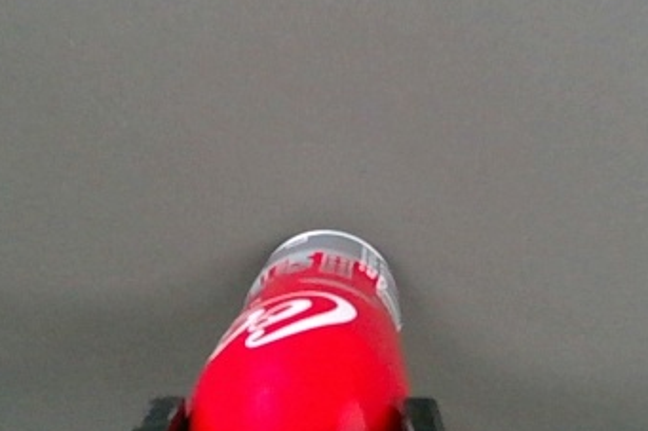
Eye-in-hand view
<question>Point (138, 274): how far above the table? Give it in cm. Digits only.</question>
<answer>0.0</answer>
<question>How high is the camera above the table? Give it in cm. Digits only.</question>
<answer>27.5</answer>
